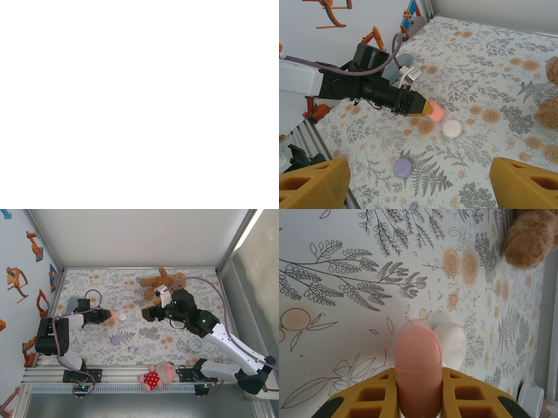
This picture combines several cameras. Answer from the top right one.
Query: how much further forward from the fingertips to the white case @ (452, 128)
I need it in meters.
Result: 0.288 meters along the approach axis.
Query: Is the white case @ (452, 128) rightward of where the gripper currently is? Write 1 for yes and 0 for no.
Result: 1
